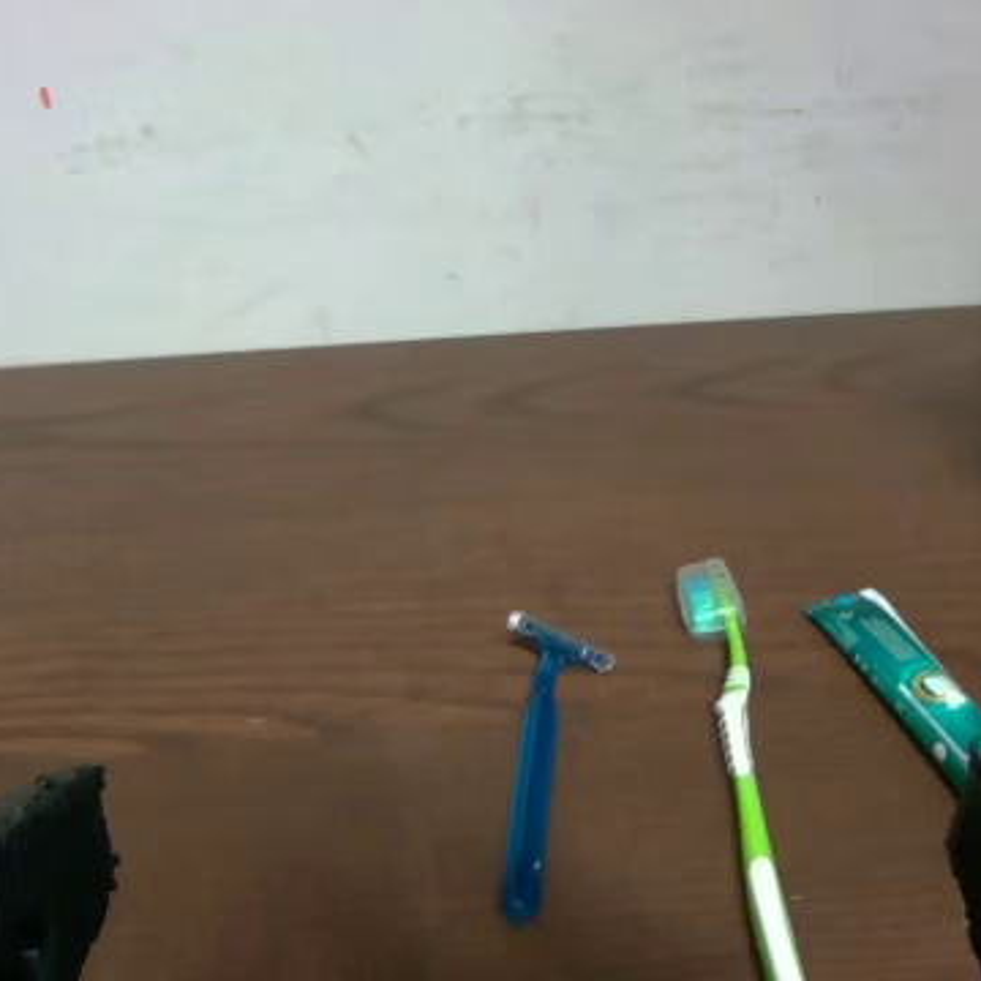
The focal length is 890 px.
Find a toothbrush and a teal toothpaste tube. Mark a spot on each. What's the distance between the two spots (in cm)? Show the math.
Toothbrush: at (709, 600), depth ≈ 35.9 cm
Teal toothpaste tube: at (946, 723), depth ≈ 29.7 cm
Difference across the image ≈ 7.5 cm
Depth difference = 35.9 - 29.7 = 6.2 cm
Total distance = √(difference across the image² + depth difference²) = √(7.5² + 6.2²) = 9.7 cm
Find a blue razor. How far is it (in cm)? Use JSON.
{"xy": [565, 652], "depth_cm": 34.9}
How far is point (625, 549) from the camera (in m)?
0.412
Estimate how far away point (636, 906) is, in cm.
26.3
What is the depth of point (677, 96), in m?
0.538
